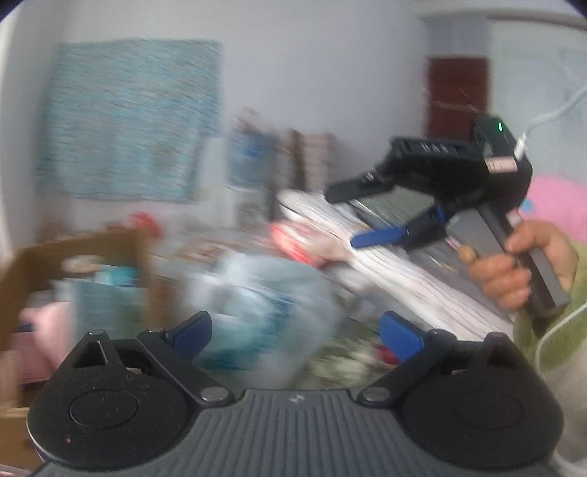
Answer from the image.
what depth is the blue floral cloth @ (128, 121) at
Answer in a sentence.
=> Relative to the camera, the blue floral cloth @ (128, 121) sits at a depth of 145 cm.
Let me check the distance from the cardboard box @ (84, 250) to the dark red door @ (457, 95). Answer in a sentence.
=> The Euclidean distance from the cardboard box @ (84, 250) to the dark red door @ (457, 95) measures 317 cm.
Judging from the image, how far is the spot at (315, 153) from the spot at (135, 86)? Answer in a sentence.
=> Going straight from the spot at (315, 153) to the spot at (135, 86) covers 144 cm.
what is distance between the blue floral cloth @ (128, 121) and the spot at (227, 183)
Answer in a sentence.
=> The spot at (227, 183) lies at a distance from the blue floral cloth @ (128, 121) of about 86 cm.
Which of the cardboard box @ (84, 250) and the spot at (409, 82) is at the greater distance from the camera? Answer in a sentence.
=> Of the cardboard box @ (84, 250) and the spot at (409, 82), the more remote from the camera is the spot at (409, 82).
How far is the dark red door @ (457, 95) from where the picture was taken? Answer in a sentence.
=> Judging by eye, the dark red door @ (457, 95) is 217 cm from the camera.
Tell me the distance from the viewpoint to the spot at (299, 292). Answer in a sentence.
=> Along the camera's viewing axis, the spot at (299, 292) is 37 cm out.
Is the spot at (135, 86) or the spot at (315, 153) the nearer one? Answer in a sentence.
=> Between the spot at (315, 153) and the spot at (135, 86), the nearer to the camera turns out to be the spot at (135, 86).
